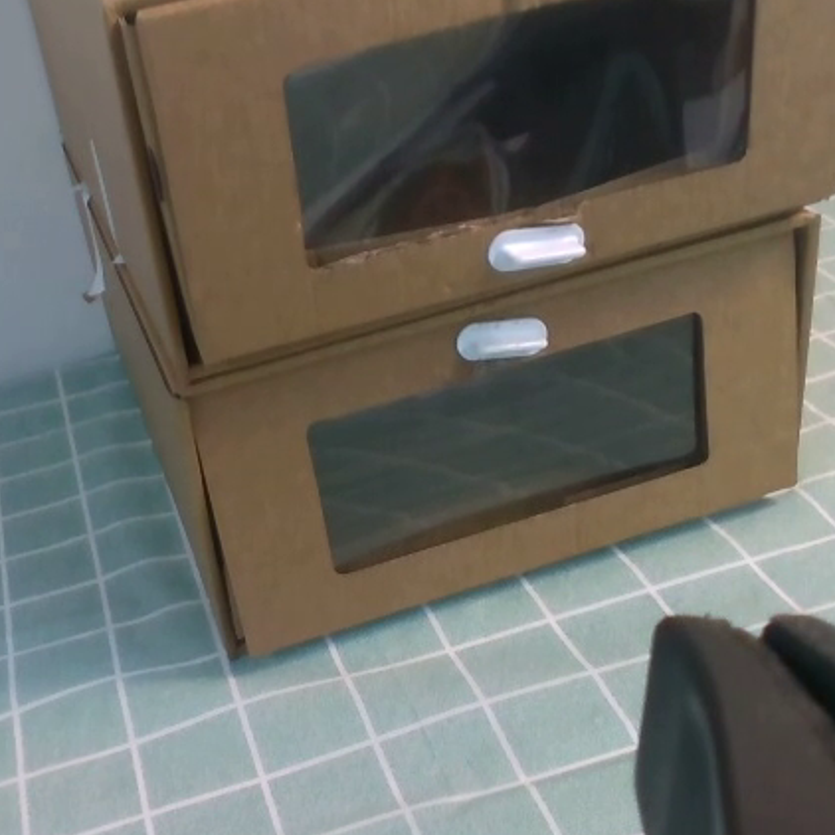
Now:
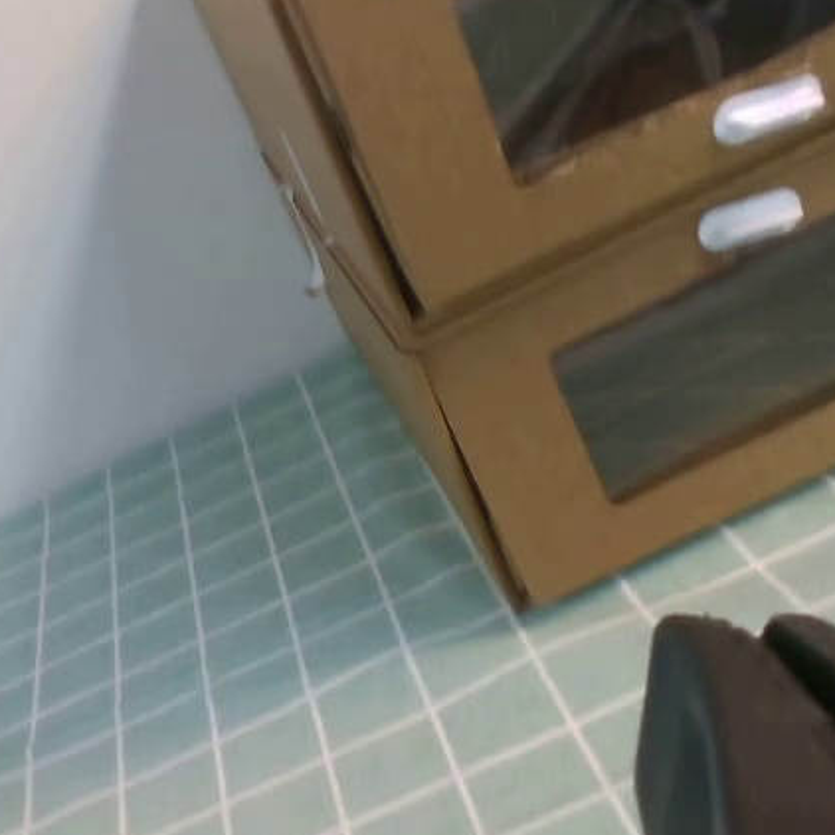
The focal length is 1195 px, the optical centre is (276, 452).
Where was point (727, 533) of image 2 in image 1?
[429, 615]
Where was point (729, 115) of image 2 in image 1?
[503, 245]
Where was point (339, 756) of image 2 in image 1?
[33, 778]
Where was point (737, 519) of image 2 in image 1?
[440, 604]
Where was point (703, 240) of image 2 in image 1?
[460, 349]
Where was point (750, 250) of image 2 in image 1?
[499, 366]
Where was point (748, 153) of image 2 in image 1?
[513, 280]
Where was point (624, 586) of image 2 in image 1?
[332, 651]
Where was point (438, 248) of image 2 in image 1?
[225, 308]
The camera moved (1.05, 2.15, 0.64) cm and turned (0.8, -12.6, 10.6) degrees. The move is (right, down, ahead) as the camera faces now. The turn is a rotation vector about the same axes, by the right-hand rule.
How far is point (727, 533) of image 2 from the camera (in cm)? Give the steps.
Match in image 1: (429, 615)
Lens distortion: small
Without the rotation = (429, 615) rotated by (-0.8, 12.6, -10.6) degrees = (739, 584)
Parallax in y = 584 - 533 = 51 px
Pixels from centre = 584 - 452 = 132 px
Depth = (focal length * move down - pixels from centre * move ahead) / parallax = (1195 * 2.15 - 132 * 0.64) / 51 = (2569.25 - 84.48) / 51 = 2484.77 / 51 = 48.7 cm
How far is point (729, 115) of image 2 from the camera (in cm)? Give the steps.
Match in image 1: (503, 245)
Lens distortion: small
Without the rotation = (503, 245) rotated by (-0.8, 12.6, -10.6) degrees = (745, 183)
Parallax in y = 183 - 115 = 68 px
Pixels from centre = 183 - 452 = -269 px
Depth = (focal length * move down - pixels from centre * move ahead) / parallax = (1195 * 2.15 - (-269) * 0.64) / 68 = (2569.25 - (-172.16)) / 68 = 2741.41 / 68 = 40.3 cm
